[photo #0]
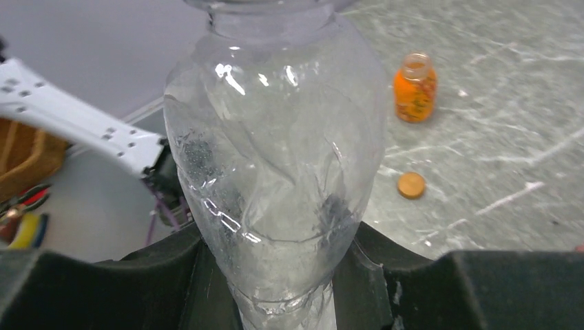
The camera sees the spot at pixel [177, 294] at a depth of 66 millimetres.
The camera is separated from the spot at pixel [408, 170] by 470 millimetres.
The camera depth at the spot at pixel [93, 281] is 44 millimetres.
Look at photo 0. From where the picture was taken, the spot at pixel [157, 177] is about 423 millimetres away.
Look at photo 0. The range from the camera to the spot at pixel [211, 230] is 97 millimetres.
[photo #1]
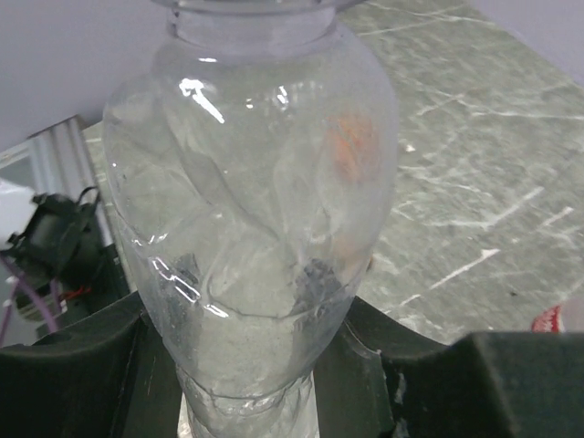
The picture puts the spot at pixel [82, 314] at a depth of 493 millimetres.
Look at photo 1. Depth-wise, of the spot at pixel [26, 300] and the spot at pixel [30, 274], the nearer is the spot at pixel [30, 274].
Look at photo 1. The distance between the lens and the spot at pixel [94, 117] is 689 millimetres.
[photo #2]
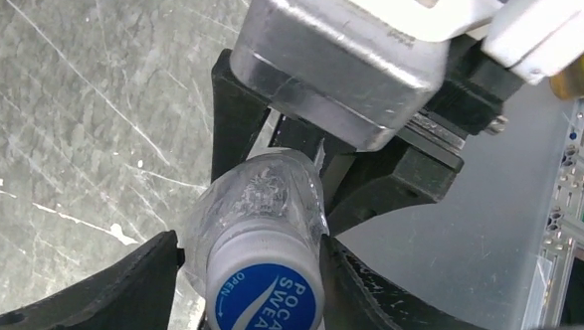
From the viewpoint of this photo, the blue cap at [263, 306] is 102 millimetres away.
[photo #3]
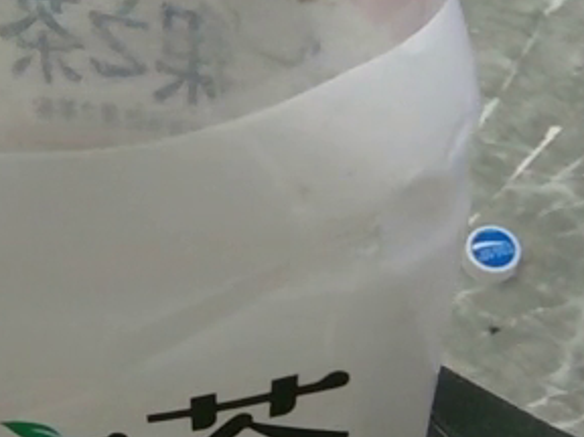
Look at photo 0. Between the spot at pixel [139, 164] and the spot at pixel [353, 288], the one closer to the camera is the spot at pixel [353, 288].
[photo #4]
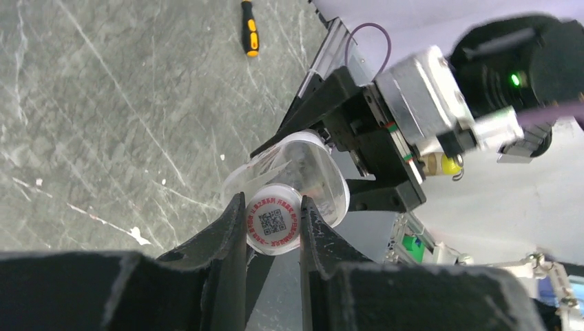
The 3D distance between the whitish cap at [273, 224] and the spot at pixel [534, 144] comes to 1008 millimetres.
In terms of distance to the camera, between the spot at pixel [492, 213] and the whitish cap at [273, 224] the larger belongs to the spot at pixel [492, 213].
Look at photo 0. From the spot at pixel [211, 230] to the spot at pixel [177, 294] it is 31 millimetres.
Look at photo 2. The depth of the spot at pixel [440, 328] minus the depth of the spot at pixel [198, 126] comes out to -448 millimetres.
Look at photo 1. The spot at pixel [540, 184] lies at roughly 533 millimetres from the camera.
